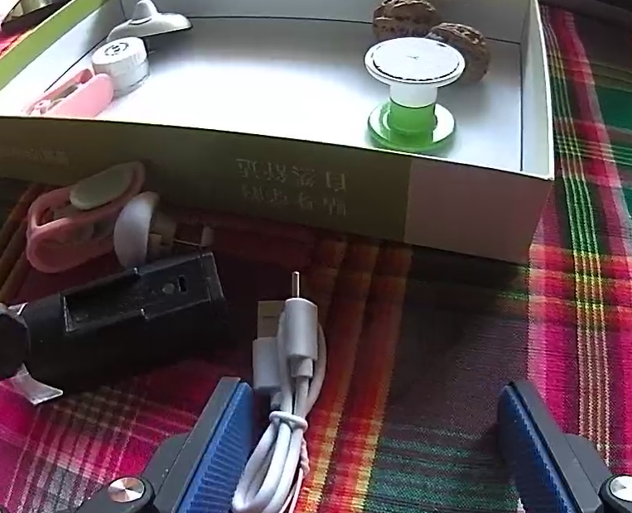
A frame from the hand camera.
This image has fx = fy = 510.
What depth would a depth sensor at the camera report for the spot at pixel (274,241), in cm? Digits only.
15.9

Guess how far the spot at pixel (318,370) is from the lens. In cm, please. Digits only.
12.6

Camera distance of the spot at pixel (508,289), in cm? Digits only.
14.1

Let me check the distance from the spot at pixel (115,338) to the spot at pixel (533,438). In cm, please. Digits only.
9.8

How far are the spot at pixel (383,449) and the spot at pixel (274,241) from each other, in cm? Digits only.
7.3

